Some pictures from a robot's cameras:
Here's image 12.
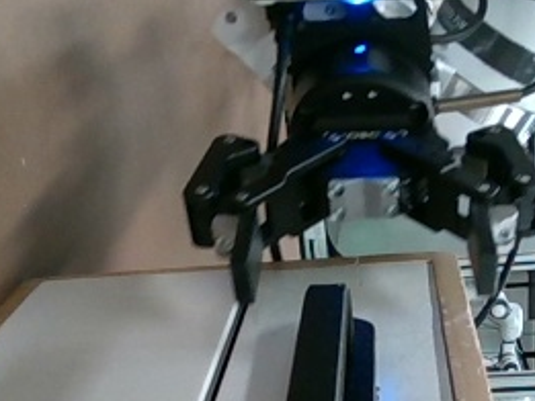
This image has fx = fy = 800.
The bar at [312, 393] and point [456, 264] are 16.5 cm apart.
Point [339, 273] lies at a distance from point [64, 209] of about 17.7 cm.
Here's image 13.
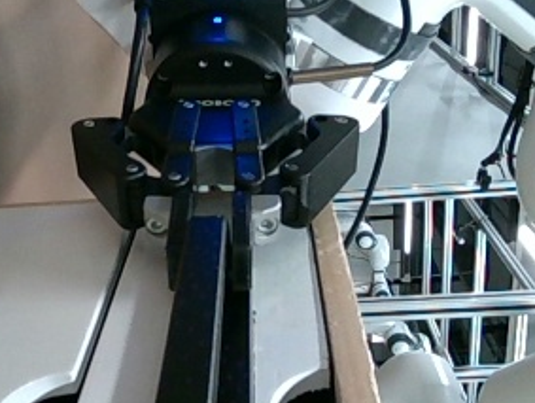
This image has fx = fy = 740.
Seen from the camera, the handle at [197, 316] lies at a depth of 19.4 cm.
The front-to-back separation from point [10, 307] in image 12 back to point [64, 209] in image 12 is 8.4 cm.
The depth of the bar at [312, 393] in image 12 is 19.9 cm.
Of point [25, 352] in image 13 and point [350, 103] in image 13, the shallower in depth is point [25, 352] in image 13.
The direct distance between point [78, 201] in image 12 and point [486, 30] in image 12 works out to 27.2 cm.
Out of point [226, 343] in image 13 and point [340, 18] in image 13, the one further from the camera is point [340, 18] in image 13.
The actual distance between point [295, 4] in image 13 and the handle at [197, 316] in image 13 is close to 31.0 cm.
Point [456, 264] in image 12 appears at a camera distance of 34.6 cm.
